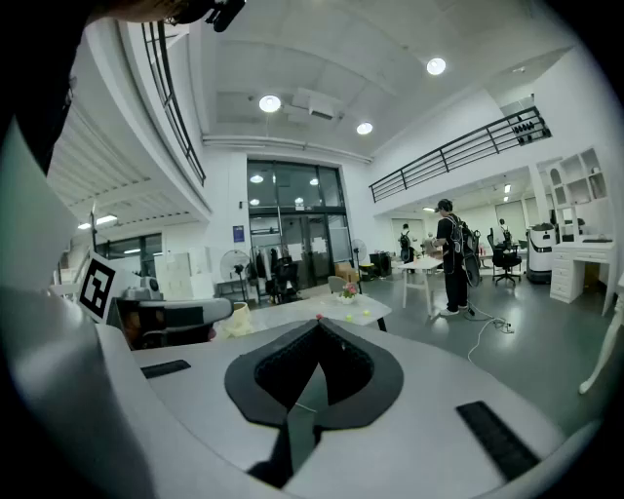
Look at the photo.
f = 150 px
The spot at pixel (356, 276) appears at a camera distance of 4.50 m.
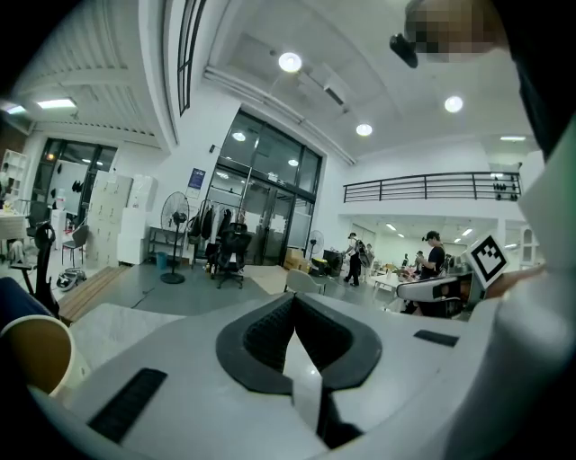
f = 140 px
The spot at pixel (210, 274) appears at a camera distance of 2.44 m.
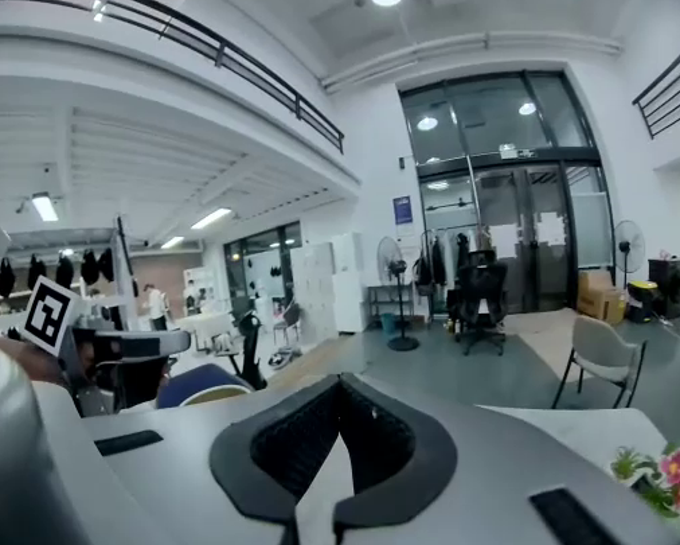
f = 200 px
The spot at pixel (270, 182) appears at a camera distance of 3.13 m.
